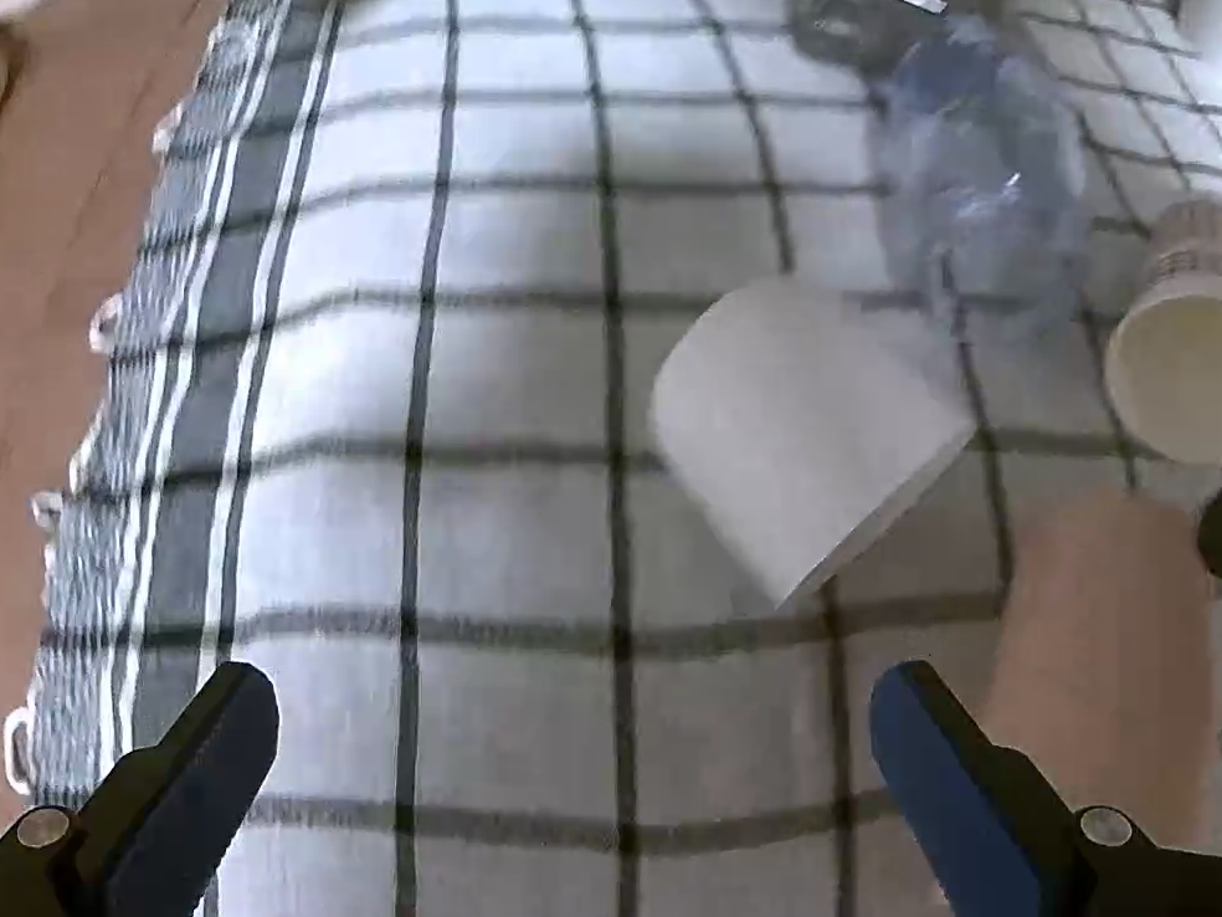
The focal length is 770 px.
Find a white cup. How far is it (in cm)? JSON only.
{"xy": [791, 423], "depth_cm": 16.3}
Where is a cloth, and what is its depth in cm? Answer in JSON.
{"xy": [578, 838], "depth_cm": 18.3}
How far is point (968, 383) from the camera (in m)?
0.23
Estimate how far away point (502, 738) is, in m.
0.19
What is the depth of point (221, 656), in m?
0.20
